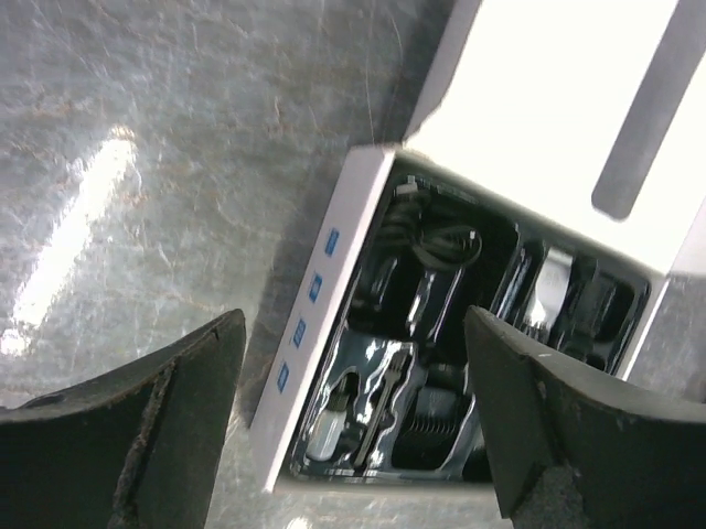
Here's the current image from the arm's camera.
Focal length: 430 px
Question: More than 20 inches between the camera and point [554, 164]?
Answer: No.

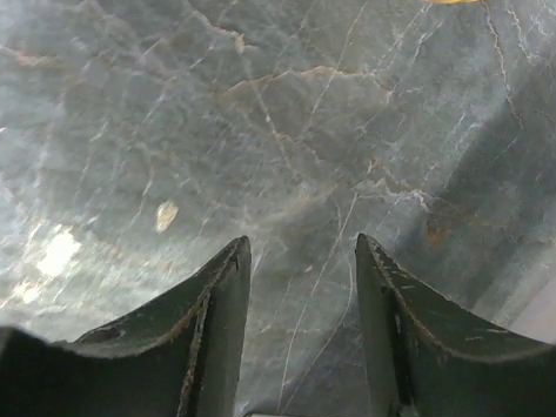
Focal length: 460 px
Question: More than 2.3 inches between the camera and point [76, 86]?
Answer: Yes.

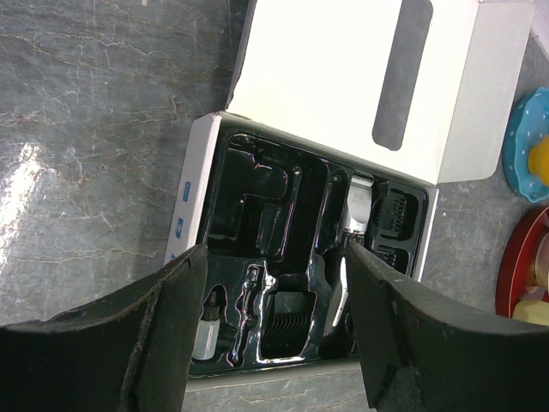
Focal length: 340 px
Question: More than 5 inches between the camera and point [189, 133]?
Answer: Yes.

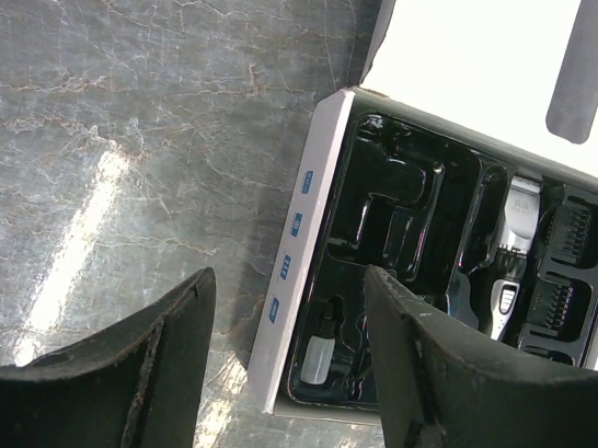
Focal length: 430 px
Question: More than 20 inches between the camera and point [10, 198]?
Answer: No.

